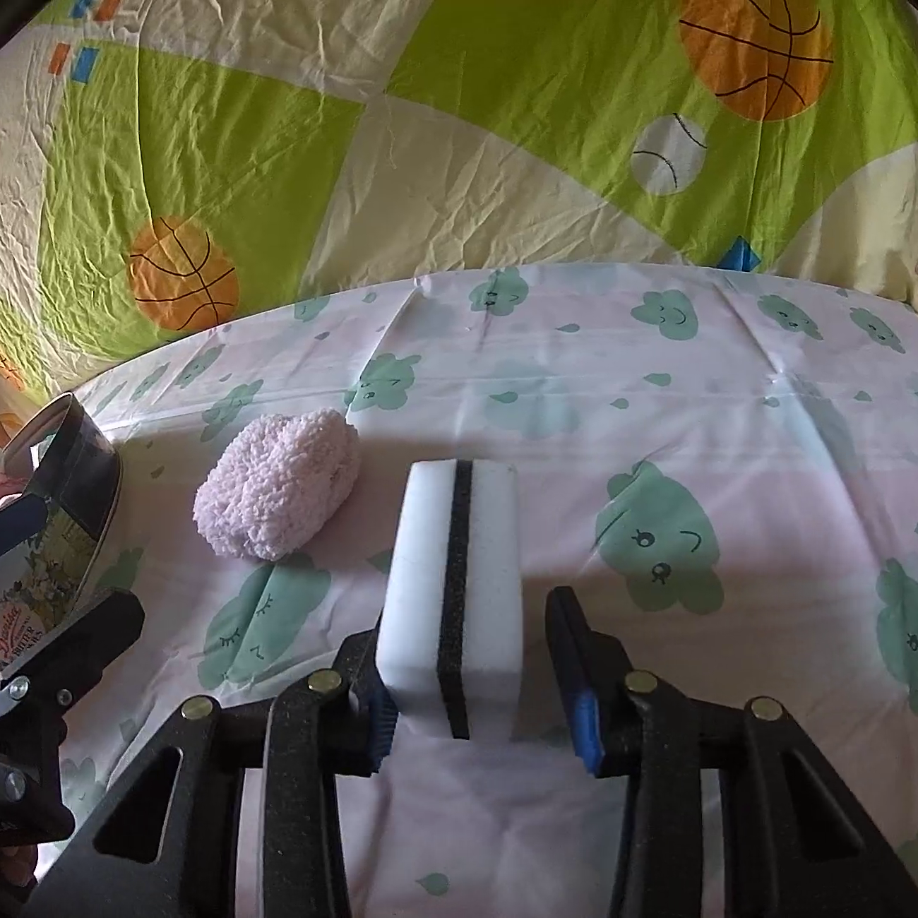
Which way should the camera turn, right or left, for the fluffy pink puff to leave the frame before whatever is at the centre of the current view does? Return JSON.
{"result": "right"}
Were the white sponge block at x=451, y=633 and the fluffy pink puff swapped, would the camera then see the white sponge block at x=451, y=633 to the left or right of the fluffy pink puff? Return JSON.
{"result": "left"}
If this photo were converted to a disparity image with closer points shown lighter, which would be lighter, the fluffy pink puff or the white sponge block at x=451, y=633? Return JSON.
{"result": "the white sponge block"}
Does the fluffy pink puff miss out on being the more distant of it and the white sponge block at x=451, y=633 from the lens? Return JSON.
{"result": "no"}
